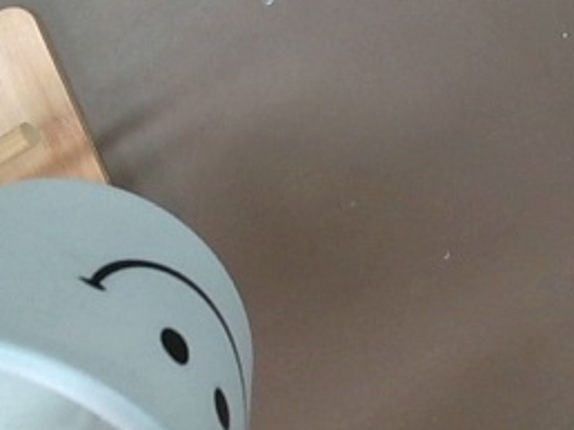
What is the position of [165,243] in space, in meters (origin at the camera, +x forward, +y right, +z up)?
(0.175, -0.024, -0.006)

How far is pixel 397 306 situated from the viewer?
0.51 metres

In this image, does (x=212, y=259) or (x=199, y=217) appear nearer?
(x=212, y=259)

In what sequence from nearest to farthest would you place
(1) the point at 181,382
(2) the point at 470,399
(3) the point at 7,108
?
(1) the point at 181,382 → (3) the point at 7,108 → (2) the point at 470,399

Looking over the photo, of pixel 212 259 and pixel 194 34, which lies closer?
pixel 212 259

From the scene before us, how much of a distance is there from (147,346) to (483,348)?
41.0cm

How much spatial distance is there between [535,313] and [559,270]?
29mm

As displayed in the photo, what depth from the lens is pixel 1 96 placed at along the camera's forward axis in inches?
18.22

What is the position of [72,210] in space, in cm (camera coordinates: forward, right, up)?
(16.8, -4.2, 0.1)

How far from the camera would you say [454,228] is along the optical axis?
504mm

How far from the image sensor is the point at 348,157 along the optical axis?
0.49 m

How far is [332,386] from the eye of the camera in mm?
518

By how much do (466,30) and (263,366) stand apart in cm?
22.7

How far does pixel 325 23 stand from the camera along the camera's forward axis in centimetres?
47.6

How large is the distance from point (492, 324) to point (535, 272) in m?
0.04

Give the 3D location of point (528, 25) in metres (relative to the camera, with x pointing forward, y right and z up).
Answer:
(0.484, 0.137, 0.108)

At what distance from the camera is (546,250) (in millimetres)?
511

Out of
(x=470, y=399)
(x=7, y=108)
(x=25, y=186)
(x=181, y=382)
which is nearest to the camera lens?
(x=181, y=382)

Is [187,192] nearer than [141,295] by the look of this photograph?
No

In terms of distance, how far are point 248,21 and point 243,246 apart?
0.416ft

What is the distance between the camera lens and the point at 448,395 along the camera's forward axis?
1.721 feet

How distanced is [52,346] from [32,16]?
0.37 metres

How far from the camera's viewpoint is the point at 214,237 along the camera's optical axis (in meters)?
0.49
